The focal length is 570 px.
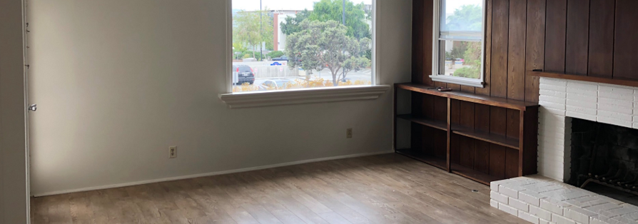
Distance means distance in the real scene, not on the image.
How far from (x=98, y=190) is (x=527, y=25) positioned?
3669 mm

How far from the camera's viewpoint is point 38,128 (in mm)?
4353

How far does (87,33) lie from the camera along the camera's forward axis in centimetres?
440

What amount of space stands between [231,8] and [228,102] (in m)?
0.81

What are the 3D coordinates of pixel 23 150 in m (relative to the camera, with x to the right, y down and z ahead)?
(-1.06, 0.14, 2.05)

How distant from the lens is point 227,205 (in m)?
4.15

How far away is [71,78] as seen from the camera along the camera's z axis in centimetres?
441

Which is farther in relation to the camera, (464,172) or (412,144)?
(412,144)

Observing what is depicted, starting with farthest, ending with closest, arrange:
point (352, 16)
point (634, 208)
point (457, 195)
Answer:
1. point (352, 16)
2. point (457, 195)
3. point (634, 208)

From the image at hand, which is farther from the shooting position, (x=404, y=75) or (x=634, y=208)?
(x=404, y=75)

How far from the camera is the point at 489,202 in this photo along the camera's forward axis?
4221mm

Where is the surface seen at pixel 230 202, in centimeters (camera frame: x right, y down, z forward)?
(-65, 68, 423)

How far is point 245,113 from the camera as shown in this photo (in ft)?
16.9

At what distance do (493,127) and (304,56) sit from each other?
1848 millimetres

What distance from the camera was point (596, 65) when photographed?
12.9 ft

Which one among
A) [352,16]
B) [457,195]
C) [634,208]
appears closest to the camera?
[634,208]

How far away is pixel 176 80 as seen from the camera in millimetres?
4798

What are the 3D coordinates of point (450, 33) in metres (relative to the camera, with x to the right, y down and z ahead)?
(1.23, -0.73, 5.32)

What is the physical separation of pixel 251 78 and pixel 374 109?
1.39 m

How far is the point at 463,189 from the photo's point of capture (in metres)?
4.57

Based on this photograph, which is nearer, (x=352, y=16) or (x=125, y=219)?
(x=125, y=219)

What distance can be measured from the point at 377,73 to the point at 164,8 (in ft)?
7.21

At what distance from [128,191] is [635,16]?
387 centimetres
